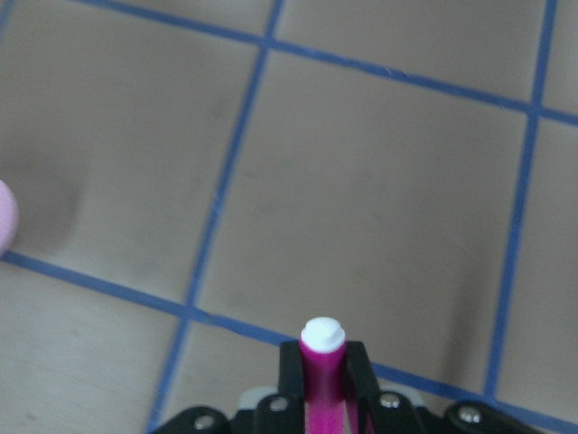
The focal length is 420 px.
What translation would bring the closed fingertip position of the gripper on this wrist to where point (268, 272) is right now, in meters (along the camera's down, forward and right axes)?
(-0.013, 0.179, -0.030)

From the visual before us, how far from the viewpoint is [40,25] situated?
0.39 meters

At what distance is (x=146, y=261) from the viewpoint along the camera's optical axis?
0.34 meters

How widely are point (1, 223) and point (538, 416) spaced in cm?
44.3

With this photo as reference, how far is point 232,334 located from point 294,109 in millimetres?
196

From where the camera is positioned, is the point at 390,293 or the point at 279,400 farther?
the point at 390,293

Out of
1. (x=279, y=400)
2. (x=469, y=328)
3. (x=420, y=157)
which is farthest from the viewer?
(x=420, y=157)

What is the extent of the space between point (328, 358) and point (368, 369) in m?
0.01

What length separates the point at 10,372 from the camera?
12.99 inches

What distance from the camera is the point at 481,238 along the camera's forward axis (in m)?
0.34

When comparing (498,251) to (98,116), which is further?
(98,116)

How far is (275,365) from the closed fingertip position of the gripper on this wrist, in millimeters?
177

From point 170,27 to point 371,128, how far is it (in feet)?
0.68

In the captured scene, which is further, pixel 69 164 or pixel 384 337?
pixel 69 164

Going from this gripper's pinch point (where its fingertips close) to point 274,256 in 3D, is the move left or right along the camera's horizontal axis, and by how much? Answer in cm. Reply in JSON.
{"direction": "left", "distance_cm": 2.5}

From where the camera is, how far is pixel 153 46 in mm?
381

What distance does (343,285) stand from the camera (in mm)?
336

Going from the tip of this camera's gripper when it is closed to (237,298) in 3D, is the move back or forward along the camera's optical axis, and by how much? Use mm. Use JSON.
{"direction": "forward", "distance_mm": 176}

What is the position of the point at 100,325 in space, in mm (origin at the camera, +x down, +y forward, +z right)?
(86, 335, -152)

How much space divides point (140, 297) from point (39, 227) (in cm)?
10.7

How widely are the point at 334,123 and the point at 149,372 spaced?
0.25m

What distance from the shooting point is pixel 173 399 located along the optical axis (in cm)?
32.3

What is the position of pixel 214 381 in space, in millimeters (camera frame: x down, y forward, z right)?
(127, 325, -59)

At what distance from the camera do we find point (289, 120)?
0.36m

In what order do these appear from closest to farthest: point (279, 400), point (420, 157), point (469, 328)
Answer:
point (279, 400)
point (469, 328)
point (420, 157)

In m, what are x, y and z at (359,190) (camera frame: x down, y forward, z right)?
(-0.022, 0.350, 0.058)

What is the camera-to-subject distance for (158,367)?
32.8 centimetres
